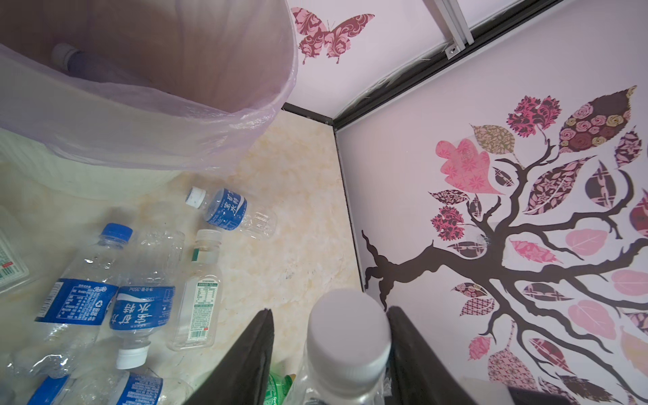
**Judging by the image, how wide do you think the white-capped bottle at pixel (196, 317) is (inches)?**
2

**So how far away from us is the white-capped bottle at pixel (196, 317) in this picture (inches)?**
13

